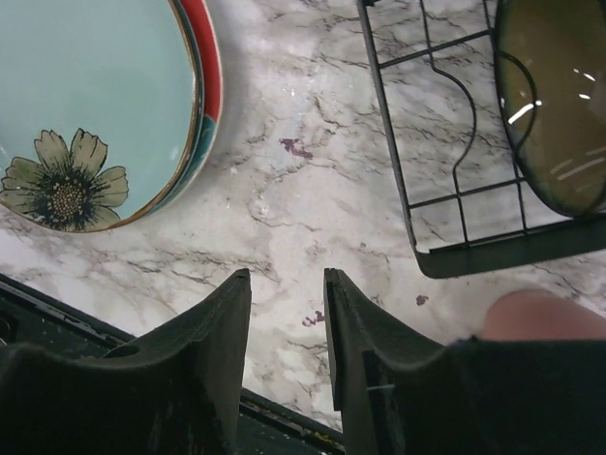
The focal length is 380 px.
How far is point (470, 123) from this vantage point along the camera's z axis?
251 millimetres

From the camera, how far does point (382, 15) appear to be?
24.5 centimetres

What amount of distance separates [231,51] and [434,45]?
13.8 centimetres

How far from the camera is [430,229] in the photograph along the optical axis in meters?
0.272

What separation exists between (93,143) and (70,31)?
7.6 cm

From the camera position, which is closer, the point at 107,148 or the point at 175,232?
the point at 107,148

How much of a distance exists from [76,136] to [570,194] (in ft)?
1.036

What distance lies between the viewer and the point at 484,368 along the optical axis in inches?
1.25

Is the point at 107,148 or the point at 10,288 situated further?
the point at 10,288

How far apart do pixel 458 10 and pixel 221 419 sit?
263 mm

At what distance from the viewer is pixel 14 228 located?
1.100 ft

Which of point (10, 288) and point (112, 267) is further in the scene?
point (10, 288)

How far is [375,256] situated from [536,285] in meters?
0.116

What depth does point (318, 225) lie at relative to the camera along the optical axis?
0.286 metres

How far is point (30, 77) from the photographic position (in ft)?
0.887

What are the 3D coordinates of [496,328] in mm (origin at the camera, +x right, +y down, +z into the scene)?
(133, 70, 259)

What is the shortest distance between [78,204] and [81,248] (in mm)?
66

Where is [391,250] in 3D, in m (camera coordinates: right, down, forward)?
(0.065, 0.017, 0.280)

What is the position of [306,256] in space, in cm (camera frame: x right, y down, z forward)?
(0.3, 2.2, 29.3)

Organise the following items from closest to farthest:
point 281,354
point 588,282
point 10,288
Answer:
point 588,282
point 281,354
point 10,288

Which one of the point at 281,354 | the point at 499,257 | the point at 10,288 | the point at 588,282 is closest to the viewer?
the point at 499,257

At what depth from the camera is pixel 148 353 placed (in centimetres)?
7.1

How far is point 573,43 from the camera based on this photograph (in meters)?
0.189
